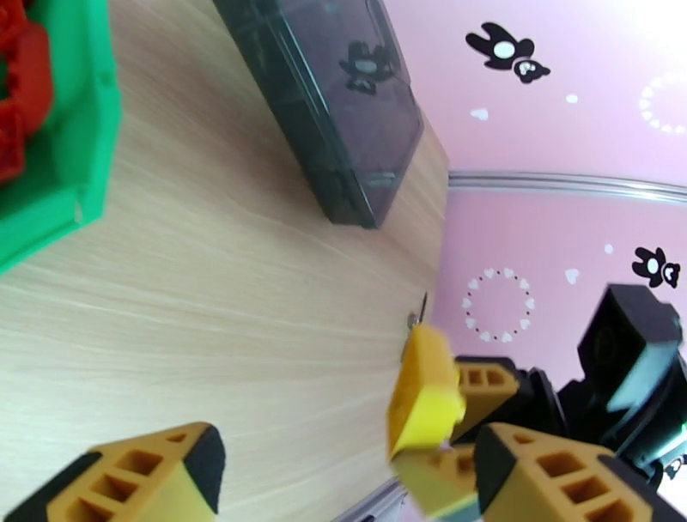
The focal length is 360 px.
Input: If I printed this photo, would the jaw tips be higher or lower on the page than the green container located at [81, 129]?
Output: lower
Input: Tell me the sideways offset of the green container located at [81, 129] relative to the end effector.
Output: 11.6 centimeters to the left
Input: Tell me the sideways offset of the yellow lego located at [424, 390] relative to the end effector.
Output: 2.4 centimeters to the right
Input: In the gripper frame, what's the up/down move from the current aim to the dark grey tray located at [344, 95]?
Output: 8.4 centimeters up
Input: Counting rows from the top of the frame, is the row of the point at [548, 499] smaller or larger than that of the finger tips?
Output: larger
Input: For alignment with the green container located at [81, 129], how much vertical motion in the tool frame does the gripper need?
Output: 8.5 centimeters up
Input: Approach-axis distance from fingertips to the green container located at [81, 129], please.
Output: 6.9 centimeters
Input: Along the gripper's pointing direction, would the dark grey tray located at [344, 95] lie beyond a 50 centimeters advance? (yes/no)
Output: no
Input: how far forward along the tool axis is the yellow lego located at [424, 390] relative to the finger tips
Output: 2.4 centimeters
